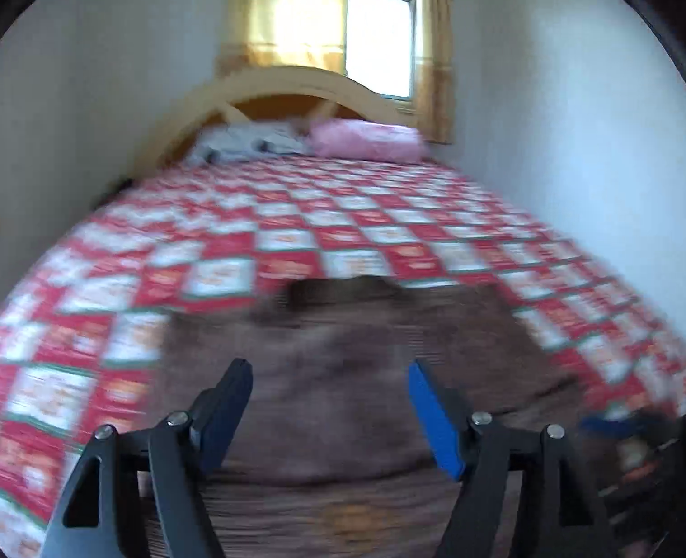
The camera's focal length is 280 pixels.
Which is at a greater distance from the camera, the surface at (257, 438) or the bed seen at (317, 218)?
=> the bed seen at (317, 218)
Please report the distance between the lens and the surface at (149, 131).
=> 1.186m
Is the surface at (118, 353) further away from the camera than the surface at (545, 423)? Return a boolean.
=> true
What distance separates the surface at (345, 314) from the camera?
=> 0.292m
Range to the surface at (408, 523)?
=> 0.124m
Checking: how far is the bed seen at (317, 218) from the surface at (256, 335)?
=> 0.346m
